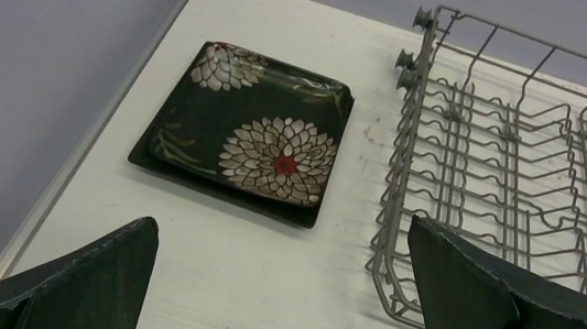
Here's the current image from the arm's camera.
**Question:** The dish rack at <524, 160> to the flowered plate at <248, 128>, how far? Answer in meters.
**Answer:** 0.369 m

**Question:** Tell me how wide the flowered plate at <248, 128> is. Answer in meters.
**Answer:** 0.199 m

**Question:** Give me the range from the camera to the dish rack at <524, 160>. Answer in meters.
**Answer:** 0.571 m

